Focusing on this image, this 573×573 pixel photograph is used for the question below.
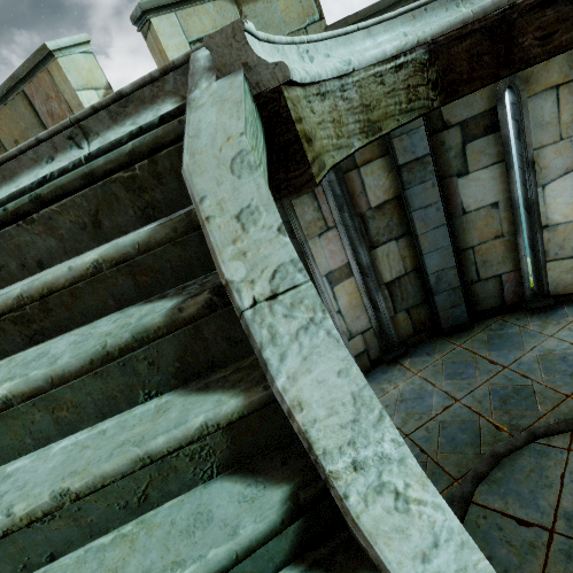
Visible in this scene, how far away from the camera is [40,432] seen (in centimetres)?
139

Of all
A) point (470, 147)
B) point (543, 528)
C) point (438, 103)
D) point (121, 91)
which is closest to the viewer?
point (121, 91)

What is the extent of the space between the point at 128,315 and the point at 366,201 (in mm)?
4913

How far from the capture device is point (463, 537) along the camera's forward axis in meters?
0.99

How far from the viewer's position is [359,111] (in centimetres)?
242

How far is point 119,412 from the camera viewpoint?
4.59ft

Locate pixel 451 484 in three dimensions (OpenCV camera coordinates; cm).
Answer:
(194, 232, 405)

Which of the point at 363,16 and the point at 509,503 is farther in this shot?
the point at 363,16

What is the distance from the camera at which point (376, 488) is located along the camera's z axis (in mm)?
1019

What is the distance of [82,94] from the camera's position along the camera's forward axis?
4556 millimetres

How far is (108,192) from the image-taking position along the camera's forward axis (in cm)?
167

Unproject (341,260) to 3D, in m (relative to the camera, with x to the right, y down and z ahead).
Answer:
(0.89, -0.40, 5.90)

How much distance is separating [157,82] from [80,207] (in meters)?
0.67

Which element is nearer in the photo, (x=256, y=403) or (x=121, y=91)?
(x=256, y=403)

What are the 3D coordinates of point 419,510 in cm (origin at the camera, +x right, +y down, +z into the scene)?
(39, 65, 100)

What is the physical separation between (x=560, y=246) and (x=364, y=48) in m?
5.11

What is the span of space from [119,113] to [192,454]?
1.60m

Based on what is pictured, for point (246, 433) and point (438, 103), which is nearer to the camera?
point (246, 433)

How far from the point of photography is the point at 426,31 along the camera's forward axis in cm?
258

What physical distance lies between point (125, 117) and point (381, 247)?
478 centimetres

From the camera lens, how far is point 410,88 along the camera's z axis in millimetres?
2653

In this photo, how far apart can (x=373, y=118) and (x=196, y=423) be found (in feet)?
7.25

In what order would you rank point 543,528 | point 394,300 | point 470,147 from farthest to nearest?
point 394,300 → point 470,147 → point 543,528
